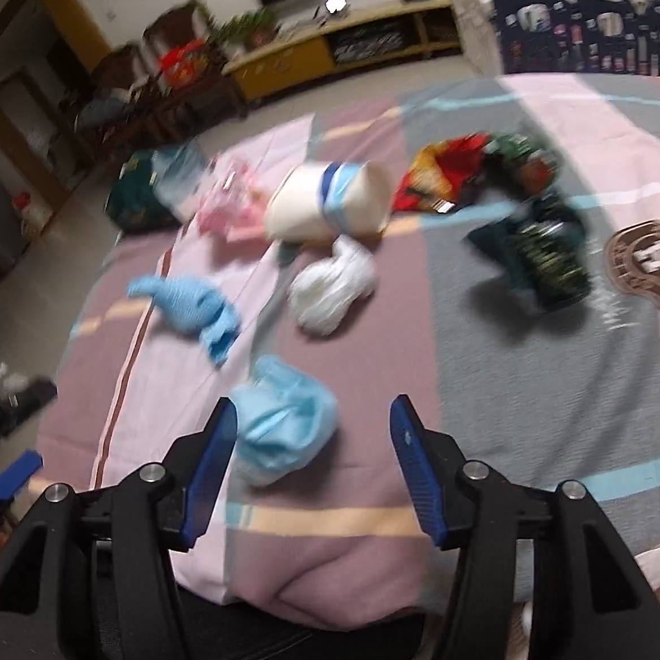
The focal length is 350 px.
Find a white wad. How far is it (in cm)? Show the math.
Location: (330, 288)
Endpoints: (296, 322), (366, 250)
Size in pixels = √((366 − 296)² + (322 − 250)²) = 100 px
Real size ≈ 6.5 cm
Distance from the camera = focal length × real size / size in pixels = 350 × 6.5 / 100 = 22.8 cm
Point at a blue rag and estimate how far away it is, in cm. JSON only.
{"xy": [191, 305], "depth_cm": 25.9}
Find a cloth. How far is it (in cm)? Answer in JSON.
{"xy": [549, 402], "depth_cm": 14.9}
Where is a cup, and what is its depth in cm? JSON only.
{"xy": [328, 209], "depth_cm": 24.0}
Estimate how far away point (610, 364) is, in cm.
14.1
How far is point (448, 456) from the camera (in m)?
0.082
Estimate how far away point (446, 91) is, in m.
0.363
